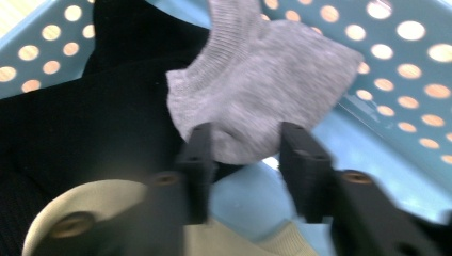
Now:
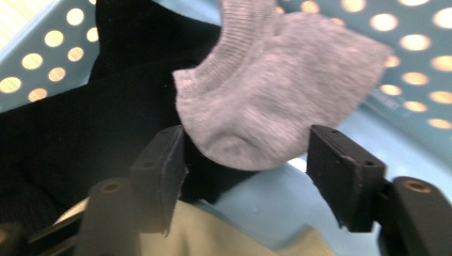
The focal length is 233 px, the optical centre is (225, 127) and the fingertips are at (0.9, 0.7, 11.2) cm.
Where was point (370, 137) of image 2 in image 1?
[347, 138]
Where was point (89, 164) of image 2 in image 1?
[78, 156]
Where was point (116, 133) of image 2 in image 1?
[107, 127]
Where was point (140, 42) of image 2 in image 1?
[134, 40]
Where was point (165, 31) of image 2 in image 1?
[159, 32]
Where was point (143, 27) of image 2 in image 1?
[138, 26]
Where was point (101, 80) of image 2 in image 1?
[95, 75]
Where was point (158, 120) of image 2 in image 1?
[148, 115]
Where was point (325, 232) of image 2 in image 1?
[300, 226]
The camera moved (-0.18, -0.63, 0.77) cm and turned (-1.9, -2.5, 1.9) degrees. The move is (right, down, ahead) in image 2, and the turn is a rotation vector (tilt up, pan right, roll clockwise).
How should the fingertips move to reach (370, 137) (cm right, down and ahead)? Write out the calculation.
In image 1: (347, 138)
Lens distortion: small
With the camera's turn undone = (347, 138) rotated by (1.9, 2.5, -1.9) degrees = (360, 126)
Disparity in y = 126 - 137 = -11 px
Pixels from centre = 126 - 127 = -1 px
Depth = (focal length * move down - pixels from centre * move ahead) / disparity = (233 * (-0.63) - (-1) * 0.77) / (-11) = (-146.79 - (-0.77)) / (-11) = -146.02 / (-11) = 13.3 cm
Right of the camera = (x - centre x) * depth / focal length = (370 - 225) * 13.3 / 233 = 8.3 cm
Down from the camera = (y - centre y) * depth / focal length = (137 - 127) * 13.3 / 233 = 0.6 cm
Offset = (right, down, depth) - fingertips = (8.3, 0.6, 13.3) - (0.9, 0.7, 11.2) = (7.4, -0.1, 2.1) cm
Between the fingers? no
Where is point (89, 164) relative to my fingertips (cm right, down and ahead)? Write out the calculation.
In image 1: (78, 156)
Lens distortion: small
With the camera's turn undone = (78, 156) rotated by (1.9, 2.5, -1.9) degrees = (93, 152)
Disparity in y = 152 - 164 = -12 px
Pixels from centre = 152 - 127 = 25 px
Depth = (focal length * move down - pixels from centre * move ahead) / disparity = (233 * (-0.63) - 25 * 0.77) / (-12) = (-146.79 - 19.25) / (-12) = -166.04 / (-12) = 13.8 cm
Right of the camera = (x - centre x) * depth / focal length = (89 - 225) * 13.8 / 233 = -8.1 cm
Down from the camera = (y - centre y) * depth / focal length = (164 - 127) * 13.8 / 233 = 2.2 cm
Offset = (right, down, depth) - fingertips = (-8.1, 2.2, 13.8) - (0.9, 0.7, 11.2) = (-9.0, 1.5, 2.6) cm
Between the fingers? no
